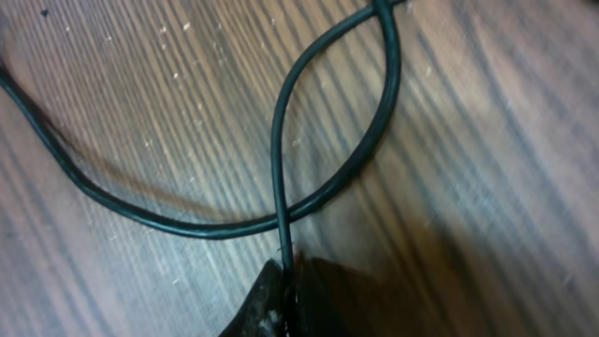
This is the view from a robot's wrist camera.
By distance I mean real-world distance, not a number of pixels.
Judging from the image, how far is the spot at pixel (x=315, y=133) from the spot at pixel (x=499, y=161)? Use a full sentence. Answer: A straight line from the spot at pixel (x=315, y=133) to the spot at pixel (x=499, y=161) would be 5.6 centimetres long.
Judging from the image, how far is the spot at pixel (x=416, y=119) from the spot at pixel (x=175, y=190)? Use a full sentence. Answer: A straight line from the spot at pixel (x=416, y=119) to the spot at pixel (x=175, y=190) would be 9.0 centimetres long.
Judging from the image, how far is the spot at pixel (x=513, y=306) from the spot at pixel (x=574, y=56)? Use a full sentence. Answer: A straight line from the spot at pixel (x=513, y=306) to the spot at pixel (x=574, y=56) would be 7.2 centimetres long.
How do the spot at pixel (x=175, y=190) and the spot at pixel (x=513, y=306) compare, which is closer to the camera? Use a full sentence. Answer: In the depth comparison of the spot at pixel (x=175, y=190) and the spot at pixel (x=513, y=306), the closer one is the spot at pixel (x=513, y=306).
is the spot at pixel (x=242, y=187) more distant from the lens than the spot at pixel (x=499, y=161) Answer: yes
Where along the depth axis is the spot at pixel (x=315, y=133), counting from the camera? Use a full sentence. Answer: From the viewpoint of this photo, the spot at pixel (x=315, y=133) is 10.3 centimetres away.
Along the viewing direction, how far away is the spot at pixel (x=574, y=56)? Use a full sentence. Answer: Measured from the camera, the spot at pixel (x=574, y=56) is 8.4 centimetres away.
